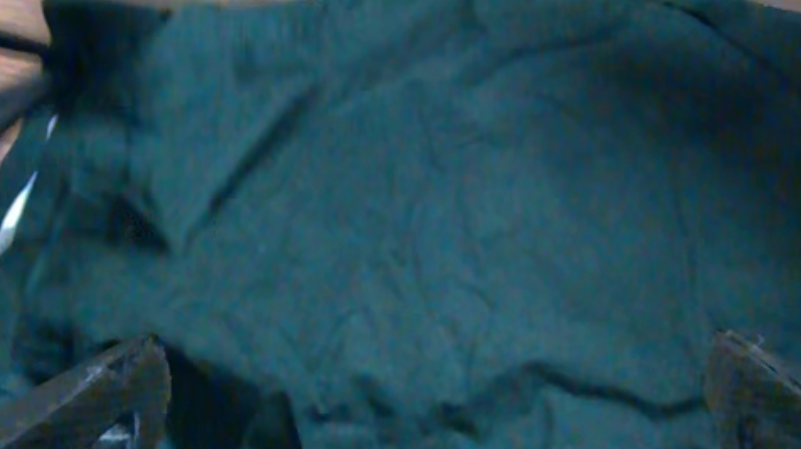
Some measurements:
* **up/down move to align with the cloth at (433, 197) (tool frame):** Down by 0.054 m.
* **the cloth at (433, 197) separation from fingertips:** 0.185 m.
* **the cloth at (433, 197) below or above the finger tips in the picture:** Above.
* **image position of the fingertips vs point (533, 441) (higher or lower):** Higher.
